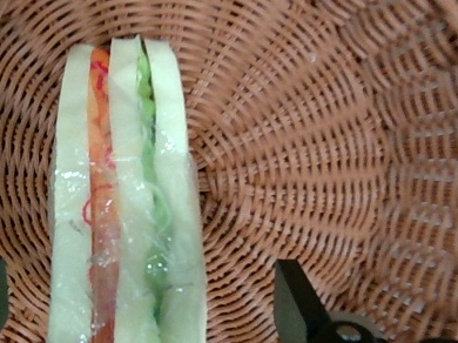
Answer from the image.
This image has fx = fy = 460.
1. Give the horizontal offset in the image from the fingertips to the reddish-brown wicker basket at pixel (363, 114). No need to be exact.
Looks like 10 centimeters right.
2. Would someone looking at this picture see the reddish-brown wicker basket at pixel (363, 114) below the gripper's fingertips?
No.
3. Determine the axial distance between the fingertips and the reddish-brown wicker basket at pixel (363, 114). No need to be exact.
6 centimeters ahead.
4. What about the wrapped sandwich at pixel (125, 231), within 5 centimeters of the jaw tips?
yes
